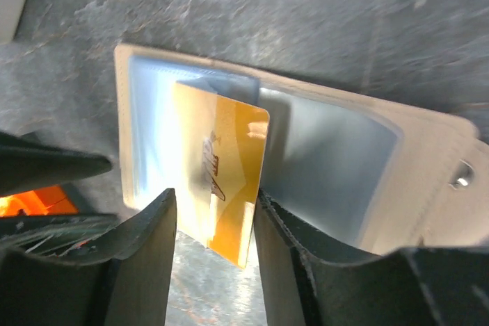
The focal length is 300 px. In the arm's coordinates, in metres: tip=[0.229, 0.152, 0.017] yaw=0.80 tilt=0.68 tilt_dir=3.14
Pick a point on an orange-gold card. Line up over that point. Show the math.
Orange-gold card: at (222, 124)
Going straight down, the gripper lands at: (215, 193)
Gap right in the picture ≈ 0.003 m
Gap up in the picture ≈ 0.037 m
Picture right, in the arm's axes = (cos(yaw), sin(yaw)) = (cos(0.80), sin(0.80)) = (0.697, 0.717)
Picture up, in the arm's axes = (-sin(yaw), cos(yaw)) = (-0.717, 0.697)
Move = gap right · picture right + gap up · picture up = 0.003 · (0.697, 0.717) + 0.037 · (-0.717, 0.697) = (-0.024, 0.028) m
New position = tip + move = (0.229, 0.152) + (-0.024, 0.028) = (0.205, 0.180) m
Length of the move = √((-0.024)² + 0.028²) = 0.037 m
Lined up before moving (within 0.02 m)? 0.037 ≥ 0.02, so no
